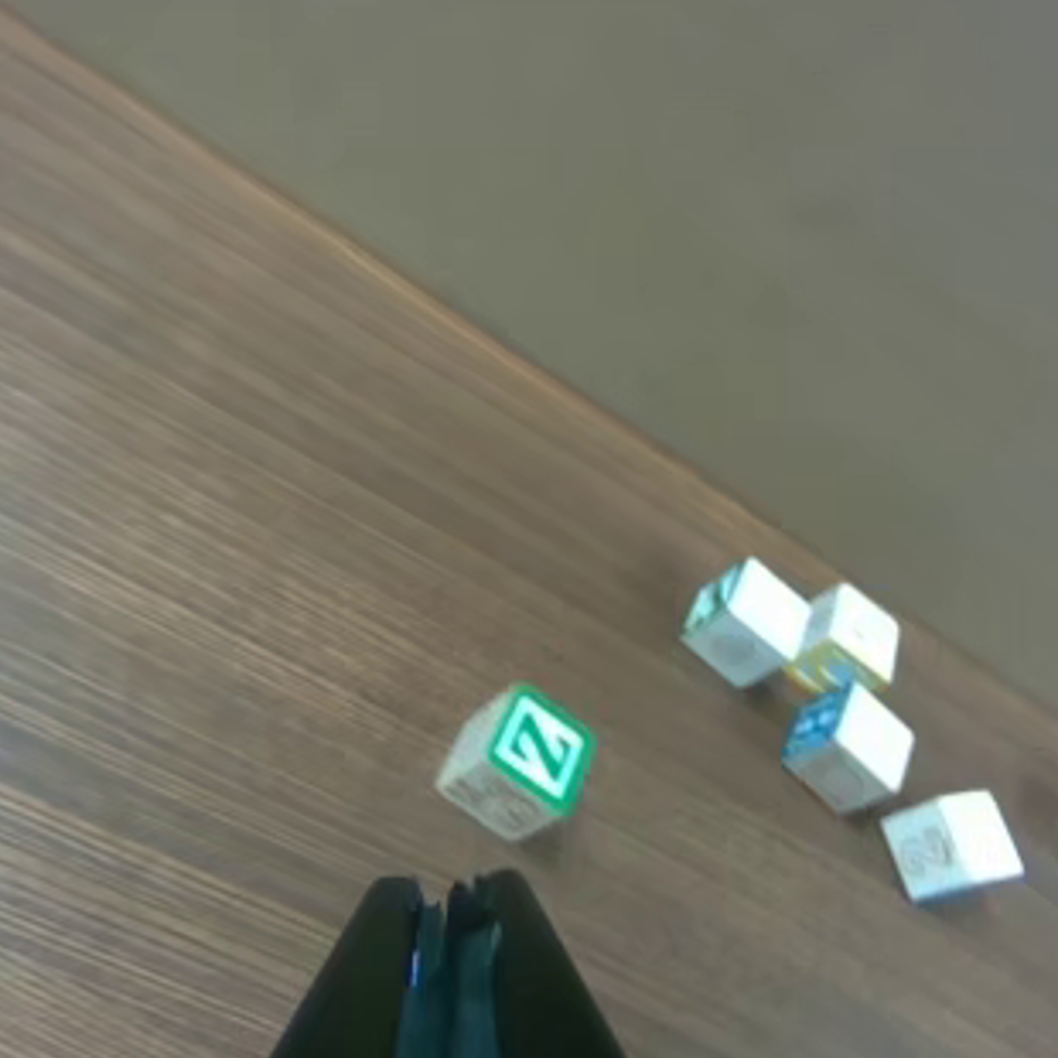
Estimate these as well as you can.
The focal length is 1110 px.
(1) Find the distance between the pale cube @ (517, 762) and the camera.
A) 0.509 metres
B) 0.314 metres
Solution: B
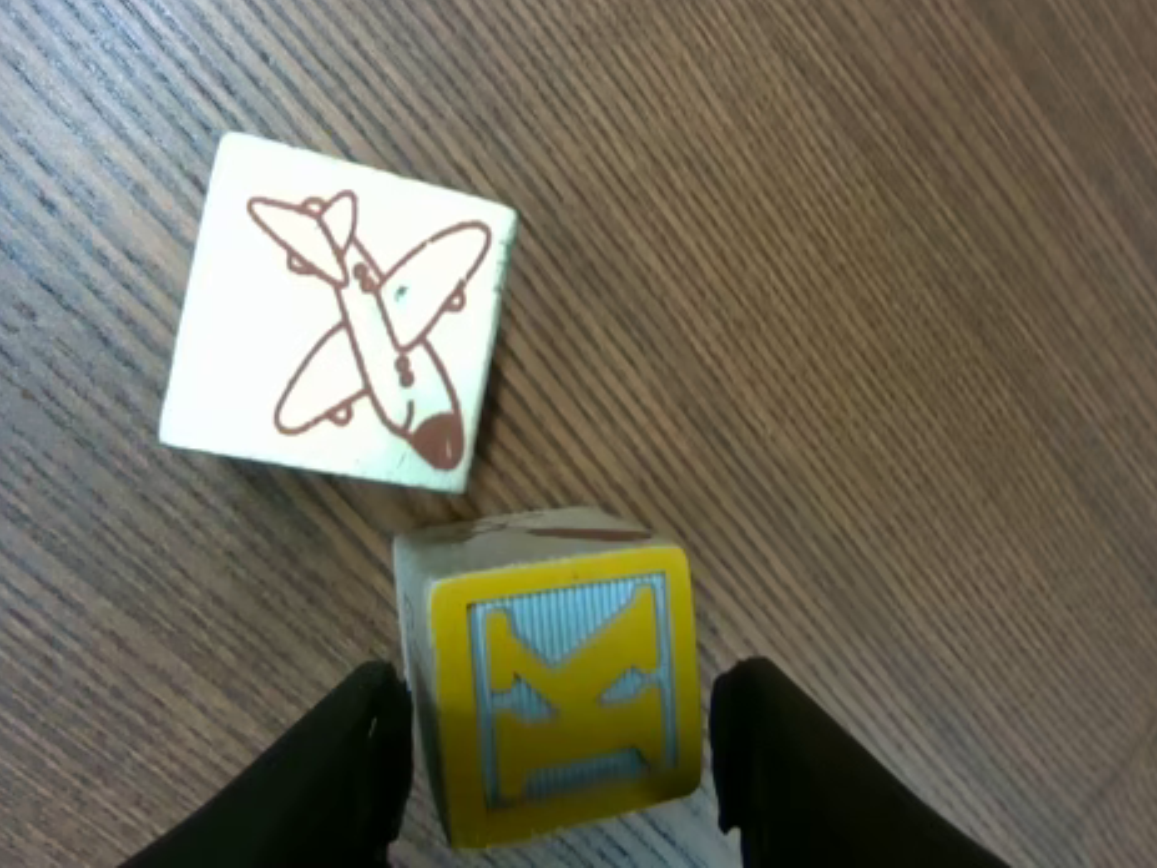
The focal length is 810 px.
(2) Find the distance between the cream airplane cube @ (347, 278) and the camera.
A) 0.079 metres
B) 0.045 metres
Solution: A
